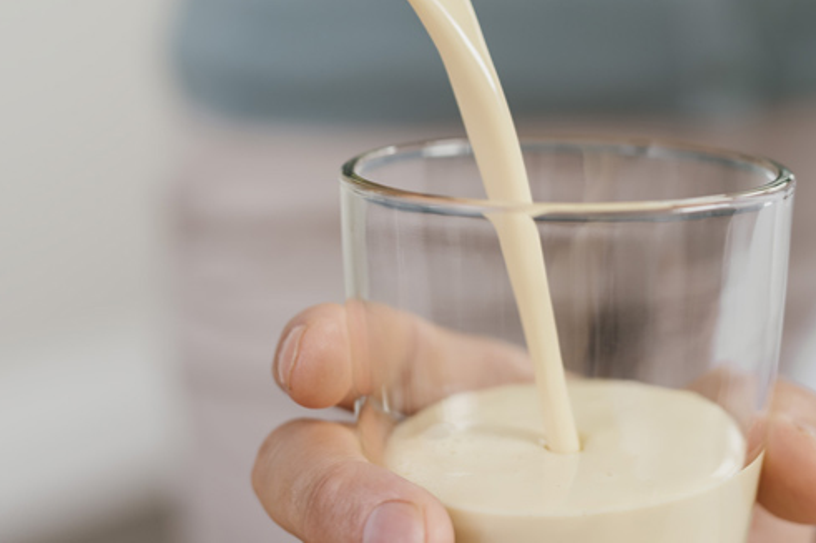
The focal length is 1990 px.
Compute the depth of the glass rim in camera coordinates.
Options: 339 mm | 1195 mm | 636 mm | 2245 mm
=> 339 mm
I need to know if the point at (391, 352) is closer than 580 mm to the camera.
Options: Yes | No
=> Yes
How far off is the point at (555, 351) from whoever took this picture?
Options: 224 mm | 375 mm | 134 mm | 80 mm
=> 375 mm
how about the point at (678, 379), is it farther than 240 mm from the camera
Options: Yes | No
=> Yes
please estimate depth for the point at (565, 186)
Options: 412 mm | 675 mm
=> 412 mm
